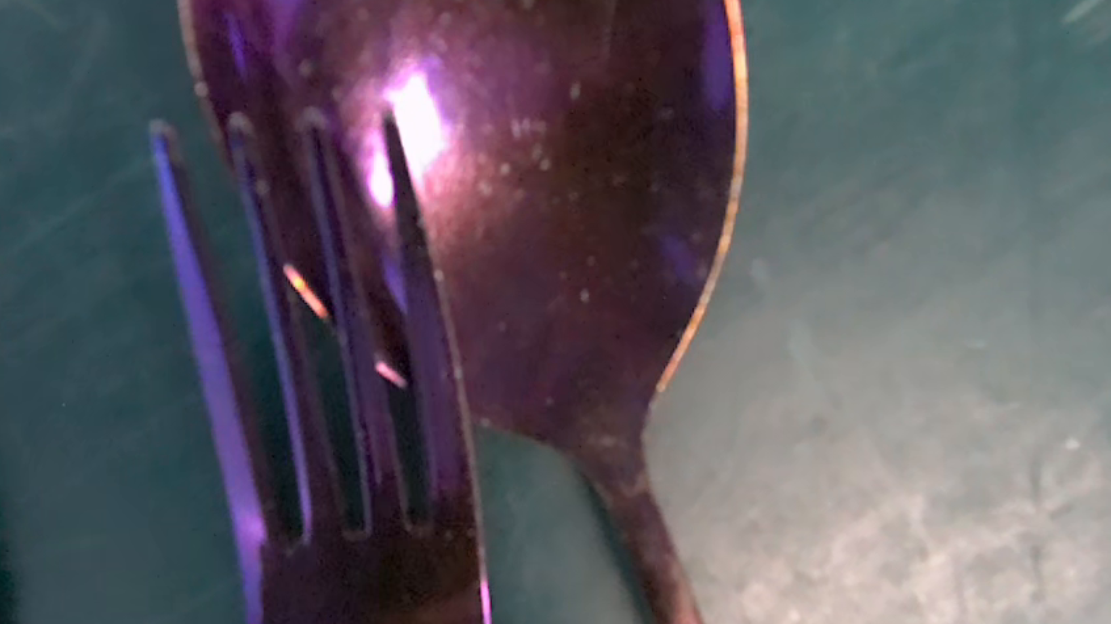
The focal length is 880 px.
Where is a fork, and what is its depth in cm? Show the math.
Location: (366, 590)
Endpoints: (246, 597), (481, 550)
Size in pixels = sqrt((481 - 246)^2 + (597 - 550)^2) = 240 px
True size ≈ 2.3 cm
Depth = focal length * true size / size in pixels = 880 * 2.3 / 240 = 8.4 cm
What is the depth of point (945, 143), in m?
0.078
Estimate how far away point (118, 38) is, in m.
0.075
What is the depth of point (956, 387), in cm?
8.4
